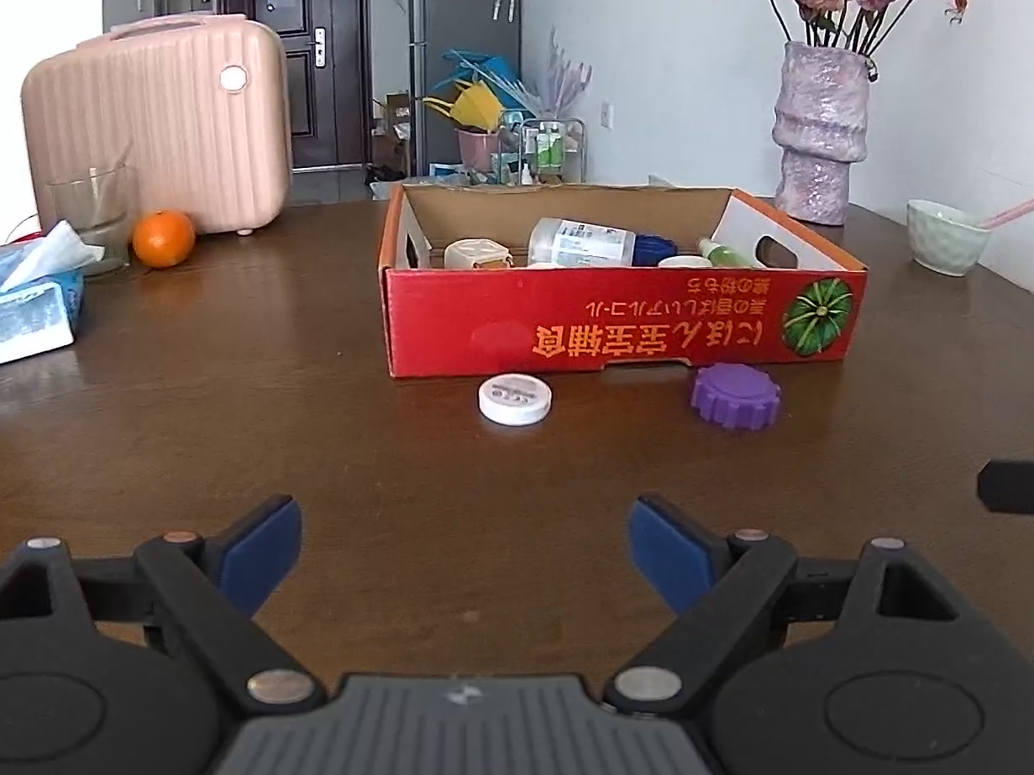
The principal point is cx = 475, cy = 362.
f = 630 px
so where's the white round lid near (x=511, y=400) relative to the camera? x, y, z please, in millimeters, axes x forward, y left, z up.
(341, -24, -28)
